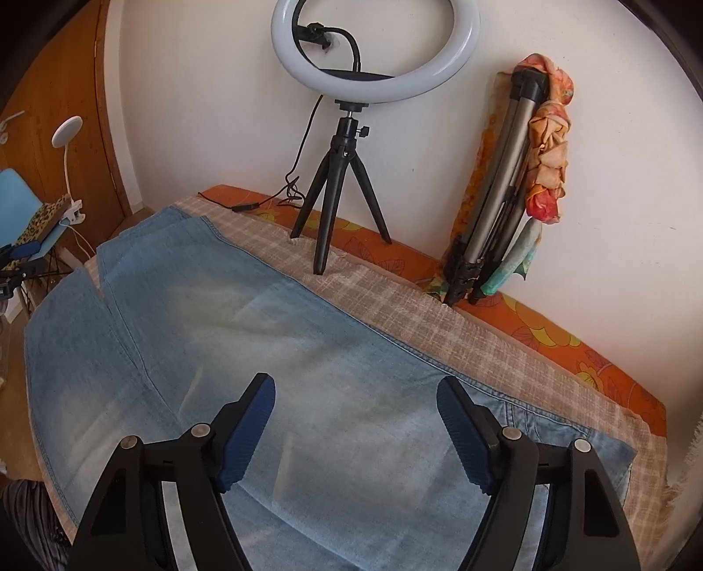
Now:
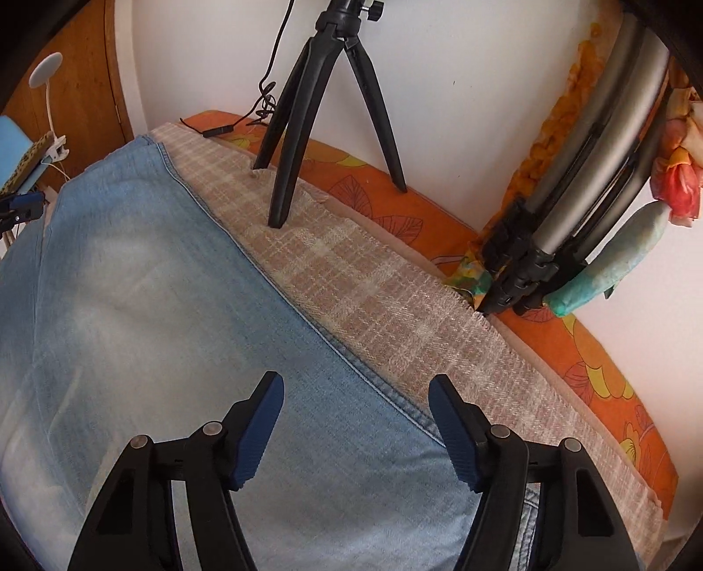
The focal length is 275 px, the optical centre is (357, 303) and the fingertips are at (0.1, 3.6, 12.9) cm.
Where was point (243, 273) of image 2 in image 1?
[310, 300]
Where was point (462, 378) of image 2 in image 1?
[442, 339]
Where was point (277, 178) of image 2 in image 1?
[317, 243]
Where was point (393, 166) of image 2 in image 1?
[381, 227]
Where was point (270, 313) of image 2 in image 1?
[333, 318]
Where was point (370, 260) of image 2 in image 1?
[379, 286]
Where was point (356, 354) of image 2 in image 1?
[384, 332]
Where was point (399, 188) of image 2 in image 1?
[386, 241]
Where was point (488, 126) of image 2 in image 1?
[434, 195]
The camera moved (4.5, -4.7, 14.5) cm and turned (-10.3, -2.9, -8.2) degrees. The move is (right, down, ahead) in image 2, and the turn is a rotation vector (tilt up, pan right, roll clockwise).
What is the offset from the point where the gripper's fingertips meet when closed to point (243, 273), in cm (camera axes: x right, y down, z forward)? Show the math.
In image 1: (310, 300)
Lens distortion: too large to triangulate
Estimated depth ≈ 17.9 cm
Right of the camera ≈ -8.0 cm
Down from the camera ≈ -2.1 cm
Offset = (right, down, depth) − fingertips = (-8.0, -2.1, 17.9) − (0.1, 3.6, 12.9) = (-8.1, -5.7, 5.0) cm
If I closed now, would that point be between the fingertips? no
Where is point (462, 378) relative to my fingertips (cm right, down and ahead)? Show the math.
In image 1: (442, 339)
Lens distortion: small
With the camera's turn undone = (442, 339) rotated by (10.3, 2.9, 8.2) degrees = (454, 302)
Disparity in y = 302 − 378 = -76 px
Pixels from centre = 302 − 303 = -1 px
Depth = (focal length × move down − pixels from centre × move ahead) / disparity = (275 × (-4.7) − (-1) × 14.5) / (-76) = (-1292.5 − (-14.5)) / (-76) = -1278 / (-76) = 16.8 cm
Right of the camera ≈ 7.0 cm
Down from the camera ≈ 5.0 cm
Offset = (right, down, depth) − fingertips = (7.0, 5.0, 16.8) − (0.1, 3.6, 12.9) = (6.9, 1.4, 3.9) cm
If I closed now, would that point be between the fingertips? no
